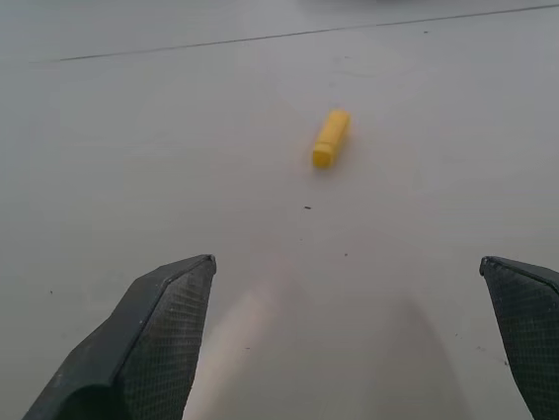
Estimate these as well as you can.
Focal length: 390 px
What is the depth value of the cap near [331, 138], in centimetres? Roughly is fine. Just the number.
17
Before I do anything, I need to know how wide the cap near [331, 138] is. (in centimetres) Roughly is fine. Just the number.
1
